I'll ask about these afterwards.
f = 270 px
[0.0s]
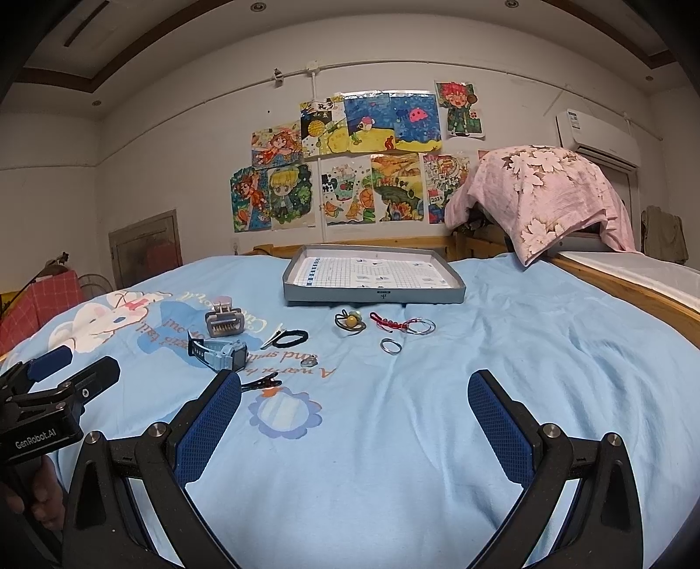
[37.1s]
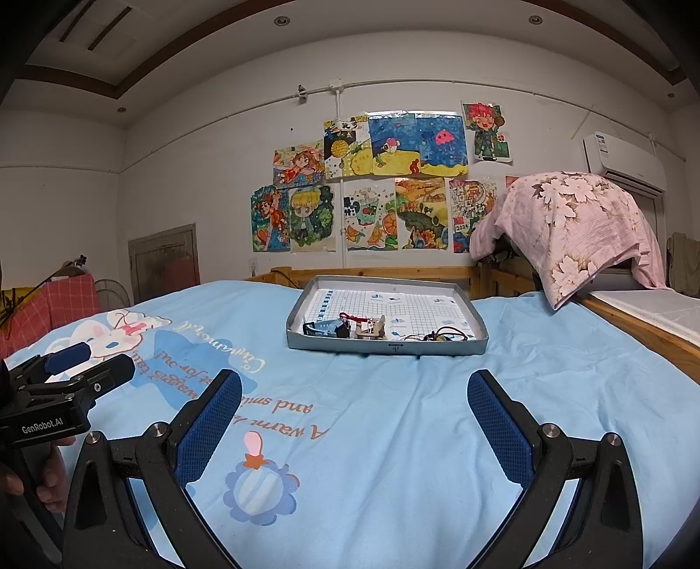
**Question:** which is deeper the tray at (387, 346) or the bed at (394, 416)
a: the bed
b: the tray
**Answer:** b

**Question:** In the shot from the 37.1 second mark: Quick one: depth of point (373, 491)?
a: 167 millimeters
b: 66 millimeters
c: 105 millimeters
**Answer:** a

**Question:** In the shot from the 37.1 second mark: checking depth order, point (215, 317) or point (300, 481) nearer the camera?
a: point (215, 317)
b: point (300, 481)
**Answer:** b

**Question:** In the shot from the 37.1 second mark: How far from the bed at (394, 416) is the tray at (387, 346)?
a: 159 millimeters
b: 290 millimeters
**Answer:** a

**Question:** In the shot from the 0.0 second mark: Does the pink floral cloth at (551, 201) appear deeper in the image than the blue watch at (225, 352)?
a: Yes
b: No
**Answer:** a

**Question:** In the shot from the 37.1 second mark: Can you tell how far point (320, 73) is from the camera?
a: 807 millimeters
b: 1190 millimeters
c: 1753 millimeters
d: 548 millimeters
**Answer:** b

